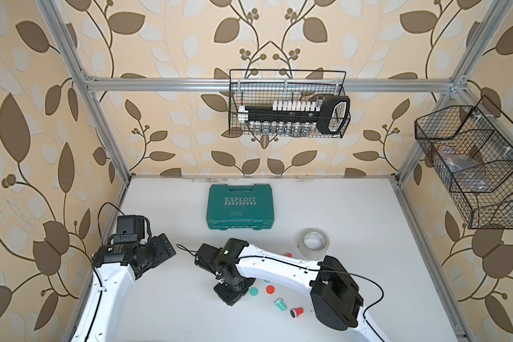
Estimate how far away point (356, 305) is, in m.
0.59
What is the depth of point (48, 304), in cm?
79.7
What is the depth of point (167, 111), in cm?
102.8
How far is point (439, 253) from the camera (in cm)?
104.4
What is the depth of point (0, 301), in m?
0.67
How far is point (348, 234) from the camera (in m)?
1.02
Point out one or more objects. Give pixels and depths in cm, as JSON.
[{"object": "black white tool in basket", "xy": [329, 114], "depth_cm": 85.3}, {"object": "plastic bag in basket", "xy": [470, 175], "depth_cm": 71.5}, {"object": "green plastic tool case", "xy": [252, 207], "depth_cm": 107.4}]
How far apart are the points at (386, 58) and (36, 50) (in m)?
0.98
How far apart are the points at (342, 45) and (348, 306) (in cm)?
74.1
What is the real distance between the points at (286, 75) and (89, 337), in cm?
86.5
